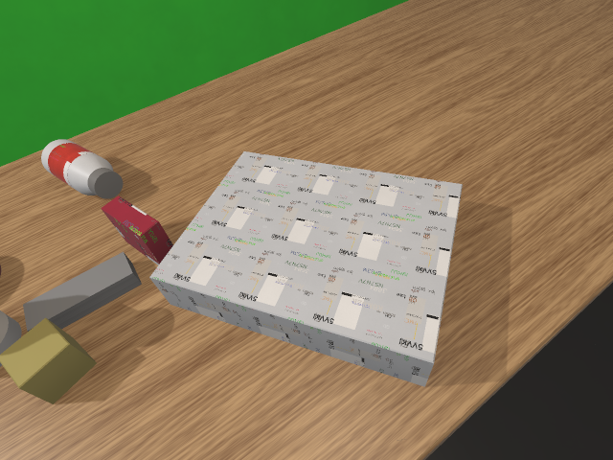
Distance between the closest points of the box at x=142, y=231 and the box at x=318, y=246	0.9 inches
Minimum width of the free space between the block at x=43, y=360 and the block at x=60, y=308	0.6 inches
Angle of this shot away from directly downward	42 degrees
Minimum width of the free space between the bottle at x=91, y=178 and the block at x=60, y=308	3.6 inches
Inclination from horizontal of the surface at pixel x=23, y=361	0 degrees
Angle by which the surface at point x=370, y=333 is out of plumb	90 degrees
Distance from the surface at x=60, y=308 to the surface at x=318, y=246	8.3 inches
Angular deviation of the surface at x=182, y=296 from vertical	0 degrees
